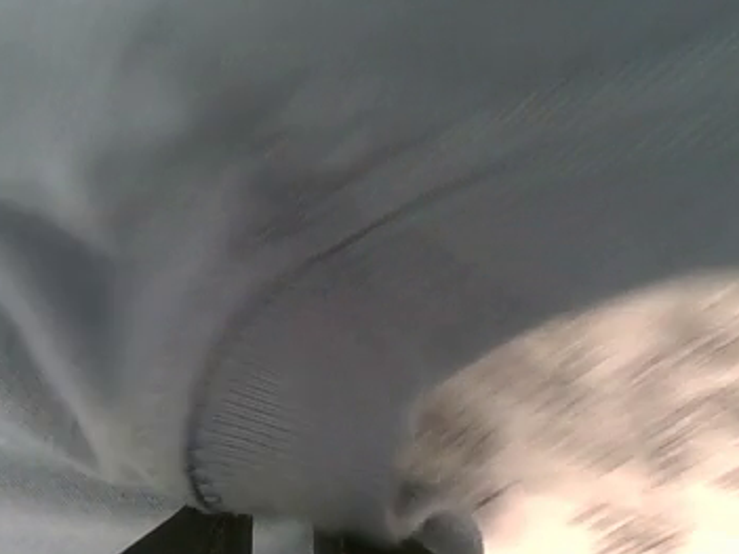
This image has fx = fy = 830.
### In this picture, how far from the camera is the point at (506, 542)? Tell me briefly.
It's roughly 16.4 centimeters from the lens.

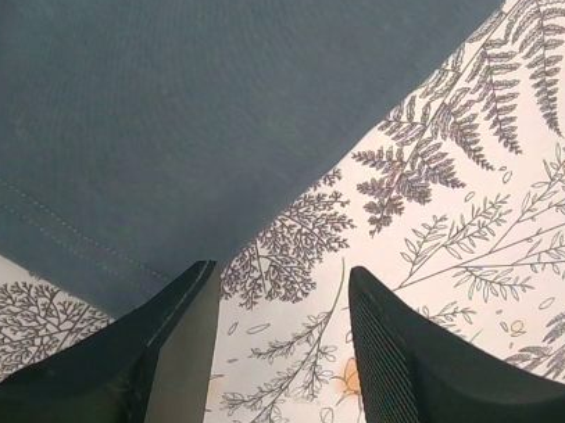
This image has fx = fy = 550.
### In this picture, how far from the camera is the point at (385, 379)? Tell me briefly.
It's roughly 9.2 centimeters from the lens.

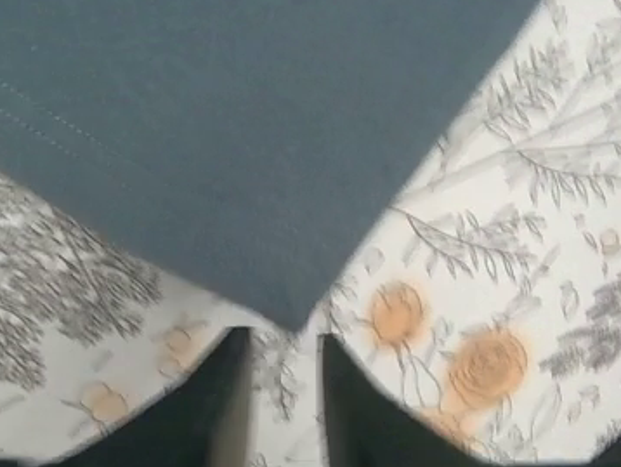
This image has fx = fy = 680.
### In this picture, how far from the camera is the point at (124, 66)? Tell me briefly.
It's roughly 17.6 centimeters from the lens.

